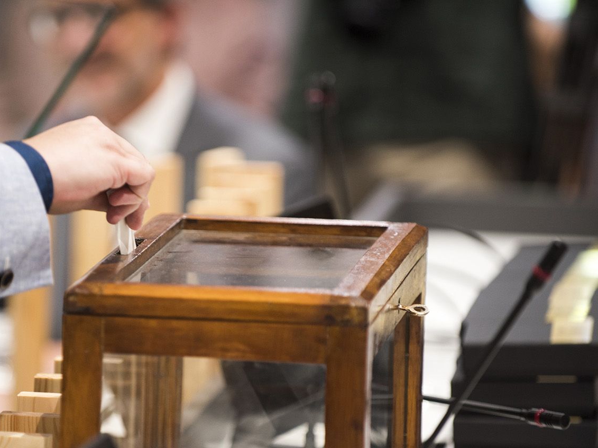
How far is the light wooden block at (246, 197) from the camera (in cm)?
417.3
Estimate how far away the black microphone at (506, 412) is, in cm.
288.4
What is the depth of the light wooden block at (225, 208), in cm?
387.8
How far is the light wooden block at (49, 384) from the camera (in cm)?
256.3
